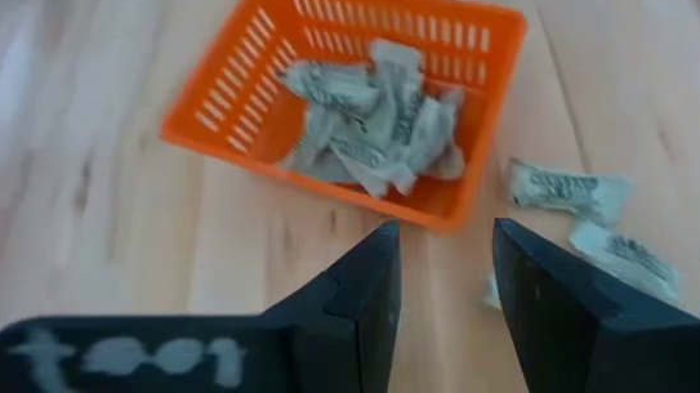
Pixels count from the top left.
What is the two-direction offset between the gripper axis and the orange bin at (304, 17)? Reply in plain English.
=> 76 mm to the left and 53 mm up in the tool frame.
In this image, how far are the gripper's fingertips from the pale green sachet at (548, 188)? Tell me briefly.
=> Looks like 119 mm.
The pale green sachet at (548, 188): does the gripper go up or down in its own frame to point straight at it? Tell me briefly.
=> It's down in the gripper's frame.
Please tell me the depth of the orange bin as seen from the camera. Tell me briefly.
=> Looks like 251 mm.
